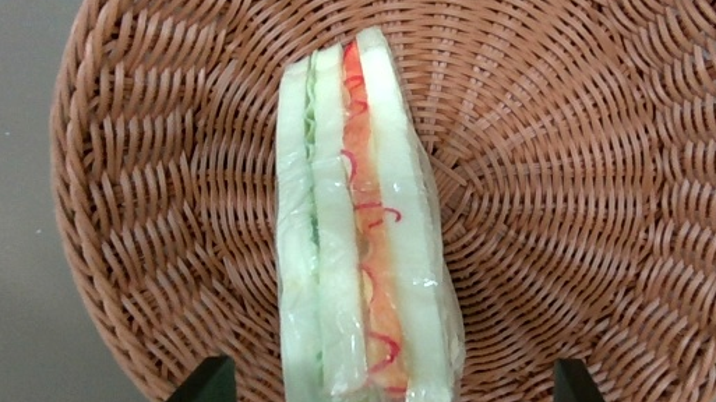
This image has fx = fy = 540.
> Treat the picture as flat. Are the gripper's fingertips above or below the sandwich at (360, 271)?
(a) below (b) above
a
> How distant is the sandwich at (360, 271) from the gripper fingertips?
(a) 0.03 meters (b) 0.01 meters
a
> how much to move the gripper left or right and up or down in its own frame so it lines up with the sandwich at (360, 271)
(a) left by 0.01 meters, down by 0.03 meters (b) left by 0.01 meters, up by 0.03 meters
b
